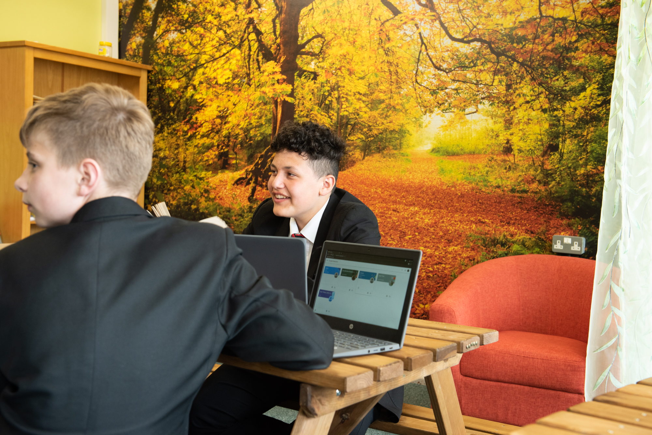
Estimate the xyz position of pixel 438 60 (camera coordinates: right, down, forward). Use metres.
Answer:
(0.73, -1.02, 3.44)

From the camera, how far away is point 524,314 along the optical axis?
2.94m

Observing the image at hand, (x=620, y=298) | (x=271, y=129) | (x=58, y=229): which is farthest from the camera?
(x=271, y=129)

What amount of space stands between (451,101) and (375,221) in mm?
1756

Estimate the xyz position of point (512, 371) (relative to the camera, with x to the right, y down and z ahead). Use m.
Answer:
(0.85, 0.70, 2.42)

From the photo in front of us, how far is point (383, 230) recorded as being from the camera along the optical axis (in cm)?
367

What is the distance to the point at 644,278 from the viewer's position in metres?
2.06

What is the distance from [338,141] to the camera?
6.97ft

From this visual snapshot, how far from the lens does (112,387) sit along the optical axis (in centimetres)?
89

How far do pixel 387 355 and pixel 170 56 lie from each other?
396cm

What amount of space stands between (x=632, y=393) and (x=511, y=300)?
1864 millimetres

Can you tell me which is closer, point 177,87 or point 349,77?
point 349,77

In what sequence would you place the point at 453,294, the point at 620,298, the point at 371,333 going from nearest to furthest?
the point at 371,333 < the point at 620,298 < the point at 453,294

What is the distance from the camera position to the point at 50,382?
0.86m

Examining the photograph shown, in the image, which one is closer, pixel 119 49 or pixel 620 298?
pixel 620 298

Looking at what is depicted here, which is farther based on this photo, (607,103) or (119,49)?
(119,49)

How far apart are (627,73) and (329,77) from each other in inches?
82.9

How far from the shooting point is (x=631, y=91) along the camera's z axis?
2.09 m

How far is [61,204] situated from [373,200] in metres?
2.84

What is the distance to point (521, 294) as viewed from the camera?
2.96 m

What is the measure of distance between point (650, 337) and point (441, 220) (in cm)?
157

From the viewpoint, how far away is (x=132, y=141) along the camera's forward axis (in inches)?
39.5

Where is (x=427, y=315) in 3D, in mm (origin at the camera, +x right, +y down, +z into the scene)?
(664, 642, 3469)
